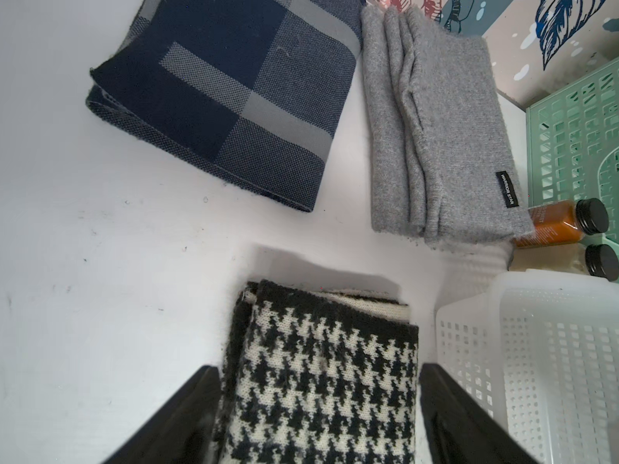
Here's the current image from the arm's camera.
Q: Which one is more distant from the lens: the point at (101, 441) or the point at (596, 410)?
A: point at (596, 410)
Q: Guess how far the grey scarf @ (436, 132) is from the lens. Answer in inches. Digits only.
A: 12.1
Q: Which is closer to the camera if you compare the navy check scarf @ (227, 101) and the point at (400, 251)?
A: navy check scarf @ (227, 101)
